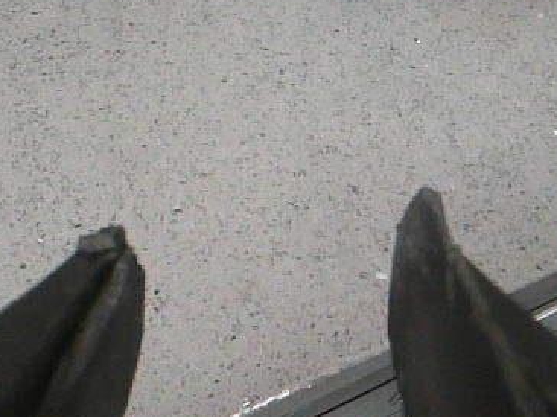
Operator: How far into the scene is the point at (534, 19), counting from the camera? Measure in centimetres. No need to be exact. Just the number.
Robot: 45
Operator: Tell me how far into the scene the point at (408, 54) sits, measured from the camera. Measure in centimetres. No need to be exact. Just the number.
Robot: 42
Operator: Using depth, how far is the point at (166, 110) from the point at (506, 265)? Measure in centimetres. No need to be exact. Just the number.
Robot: 19
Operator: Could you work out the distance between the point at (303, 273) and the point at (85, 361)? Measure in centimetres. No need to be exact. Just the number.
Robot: 27
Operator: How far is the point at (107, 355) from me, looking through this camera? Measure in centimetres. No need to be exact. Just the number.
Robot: 10
